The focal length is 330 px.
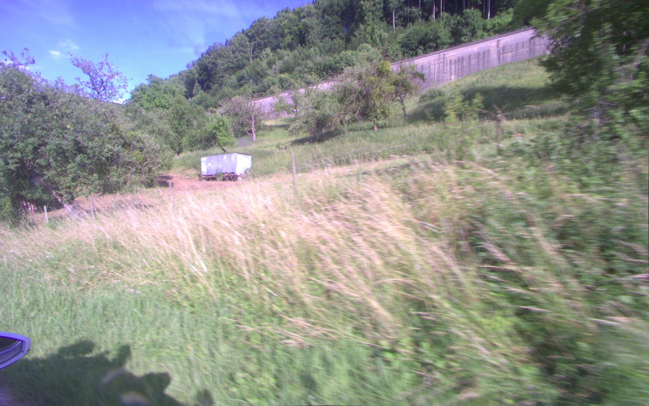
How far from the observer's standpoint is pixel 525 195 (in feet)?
12.3

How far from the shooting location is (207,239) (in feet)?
18.7

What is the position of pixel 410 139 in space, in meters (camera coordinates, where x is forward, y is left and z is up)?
(27.24, -7.02, 5.50)

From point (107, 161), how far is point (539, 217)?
55.3 ft

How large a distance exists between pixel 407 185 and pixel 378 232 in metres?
1.48

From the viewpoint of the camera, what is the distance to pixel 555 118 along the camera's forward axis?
504 cm

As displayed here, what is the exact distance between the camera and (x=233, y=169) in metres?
31.5

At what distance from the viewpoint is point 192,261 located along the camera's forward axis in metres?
4.66

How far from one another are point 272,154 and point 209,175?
733cm

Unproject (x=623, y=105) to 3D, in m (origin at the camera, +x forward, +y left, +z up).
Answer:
(4.49, -4.03, 1.35)

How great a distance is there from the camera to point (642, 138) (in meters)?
4.33

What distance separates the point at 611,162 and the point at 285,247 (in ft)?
14.6

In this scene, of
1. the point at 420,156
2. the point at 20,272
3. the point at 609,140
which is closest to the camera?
the point at 609,140

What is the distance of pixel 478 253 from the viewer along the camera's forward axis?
374cm

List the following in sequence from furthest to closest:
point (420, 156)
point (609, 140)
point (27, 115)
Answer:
point (420, 156) → point (27, 115) → point (609, 140)

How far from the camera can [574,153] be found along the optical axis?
4763 mm

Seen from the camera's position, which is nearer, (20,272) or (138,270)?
(138,270)

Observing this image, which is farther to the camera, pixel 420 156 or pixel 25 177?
pixel 420 156

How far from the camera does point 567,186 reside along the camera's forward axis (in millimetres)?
4040

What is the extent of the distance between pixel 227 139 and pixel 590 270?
148 feet

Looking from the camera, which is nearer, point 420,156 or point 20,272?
point 20,272

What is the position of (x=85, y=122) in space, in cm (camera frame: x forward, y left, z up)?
(1288, 930, 323)

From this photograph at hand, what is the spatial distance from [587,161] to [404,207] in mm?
2556
